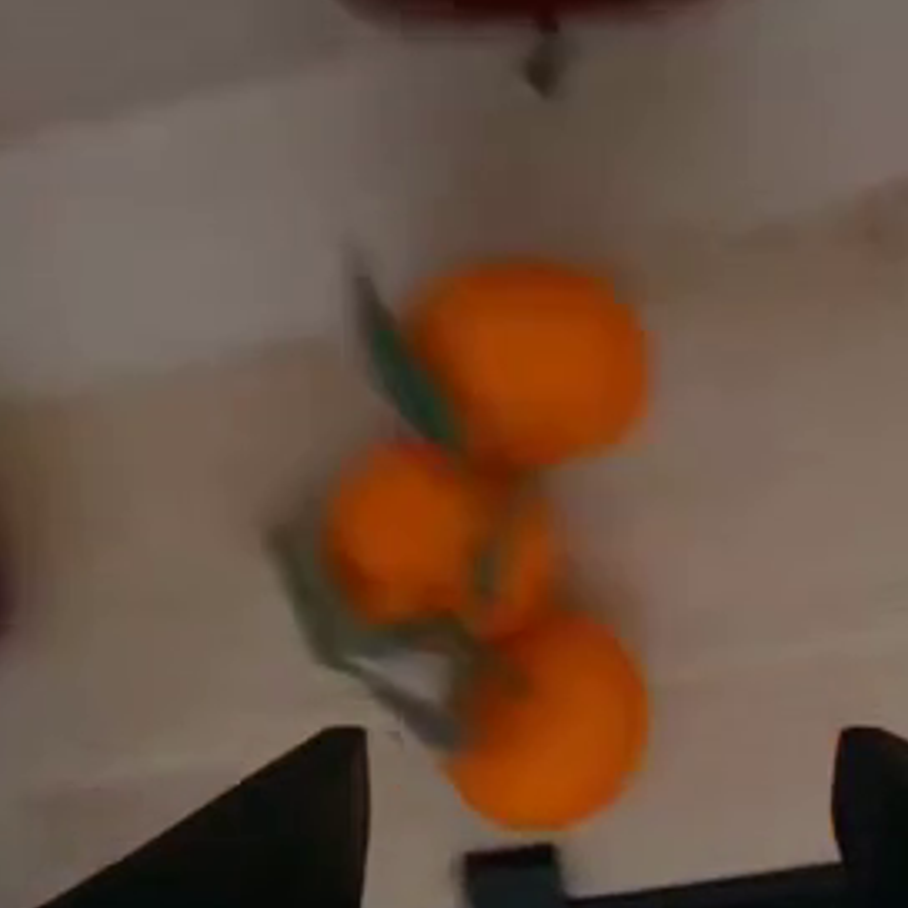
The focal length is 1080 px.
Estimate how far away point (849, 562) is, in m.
0.228
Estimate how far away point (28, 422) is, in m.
0.226
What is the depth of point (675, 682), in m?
0.244
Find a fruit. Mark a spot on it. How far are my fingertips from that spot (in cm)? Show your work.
Where the fingertips would meet: at (614, 782), depth ≈ 11.0 cm
Fruit: at (555, 706), depth ≈ 21.0 cm
Ahead = object depth - fingertip depth = 21.0 - 11.0 = 10.0 cm
Right of the fingertips ≈ -0.2 cm
Down from the fingertips ≈ 0.3 cm
Total distance = √(ahead² + right² + down²) = √(10.0² + (-0.2)² + 0.3²) = 10.0 cm
